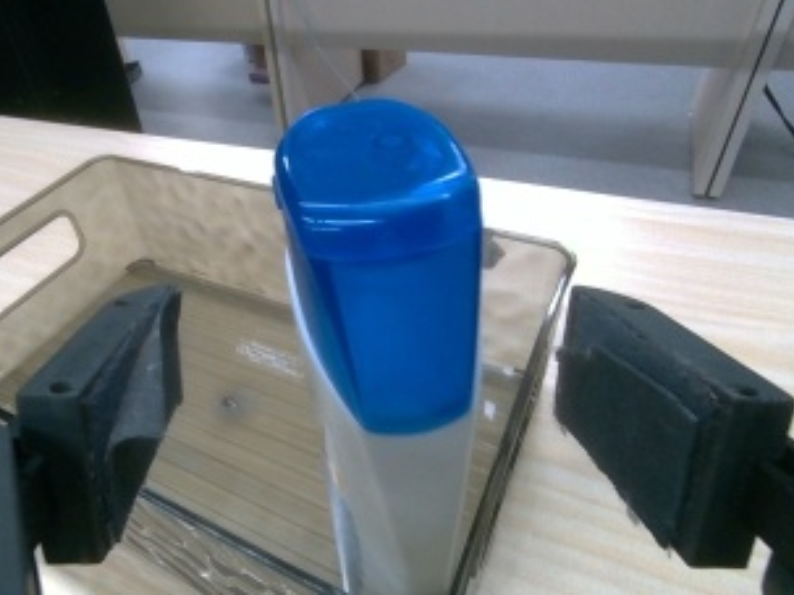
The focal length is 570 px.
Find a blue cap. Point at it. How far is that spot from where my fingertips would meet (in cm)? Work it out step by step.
Where the fingertips would meet: at (361, 313), depth ≈ 11.2 cm
Blue cap: at (376, 184), depth ≈ 8.8 cm
Forward = object depth − fingertip depth = 8.8 − 11.2 = -2.4 cm
Right of the fingertips ≈ 0.0 cm
Down from the fingertips ≈ -2.1 cm
Distance = √(forward² + right² + down²) = √((-2.4)² + 0.0² + (-2.1)²) = 3.2 cm
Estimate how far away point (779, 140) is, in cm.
166.6
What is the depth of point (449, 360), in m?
0.093
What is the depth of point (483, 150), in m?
1.794
